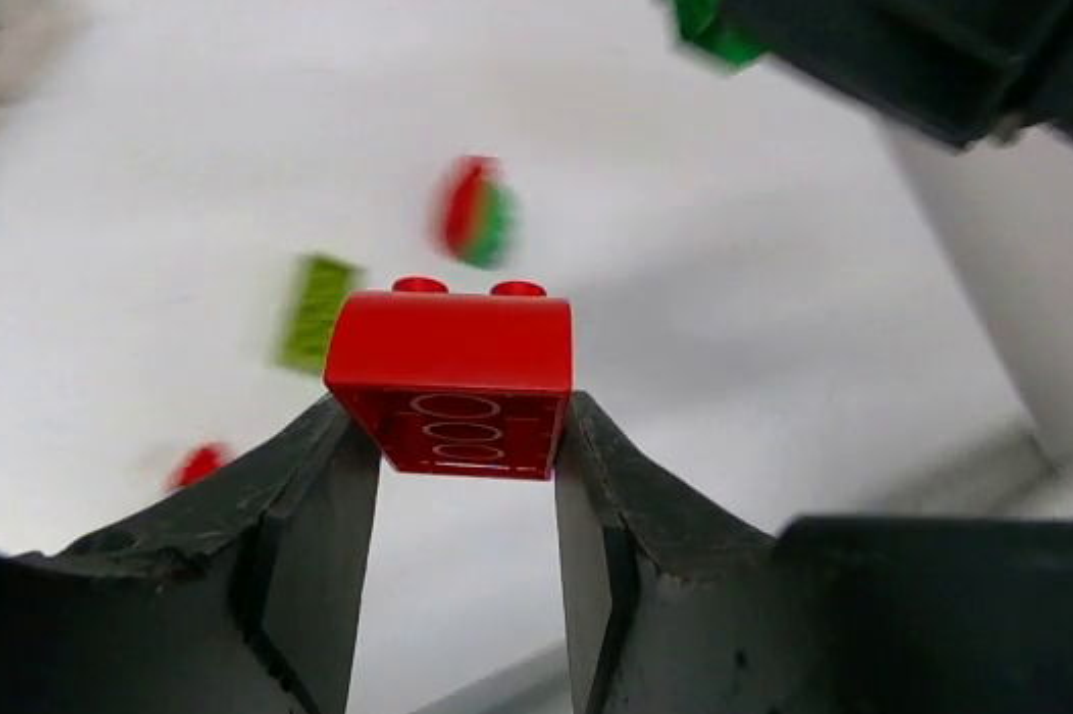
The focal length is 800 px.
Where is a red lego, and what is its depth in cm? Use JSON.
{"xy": [460, 380], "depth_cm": 10.4}
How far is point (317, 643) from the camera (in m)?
0.100
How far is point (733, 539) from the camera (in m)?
0.076
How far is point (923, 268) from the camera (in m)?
0.713
